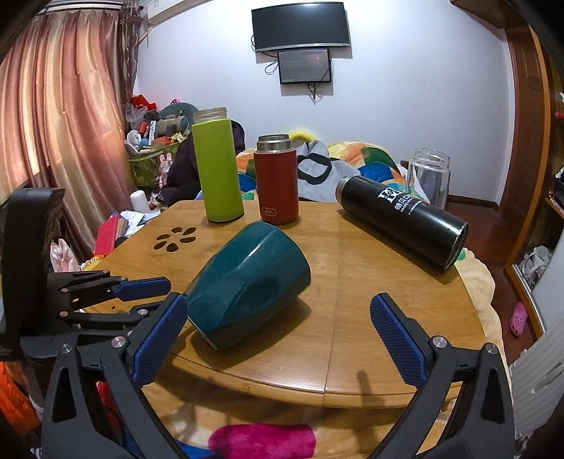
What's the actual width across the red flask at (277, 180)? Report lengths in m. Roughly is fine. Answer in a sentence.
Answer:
The red flask at (277, 180) measures 0.06 m across.
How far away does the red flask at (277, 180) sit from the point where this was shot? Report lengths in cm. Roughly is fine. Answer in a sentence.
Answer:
The red flask at (277, 180) is at a depth of 29 cm.
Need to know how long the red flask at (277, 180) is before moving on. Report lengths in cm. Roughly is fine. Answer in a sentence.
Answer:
The maximum extent of the red flask at (277, 180) is roughly 13 cm.
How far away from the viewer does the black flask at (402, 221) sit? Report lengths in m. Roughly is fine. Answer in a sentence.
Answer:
The black flask at (402, 221) has a depth from the camera of 0.23 m.
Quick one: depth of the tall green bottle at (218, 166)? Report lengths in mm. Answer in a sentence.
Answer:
The tall green bottle at (218, 166) is at a depth of 305 mm.
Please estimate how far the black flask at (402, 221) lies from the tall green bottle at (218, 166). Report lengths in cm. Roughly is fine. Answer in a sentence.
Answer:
The Euclidean distance from the black flask at (402, 221) to the tall green bottle at (218, 166) measures 26 cm.
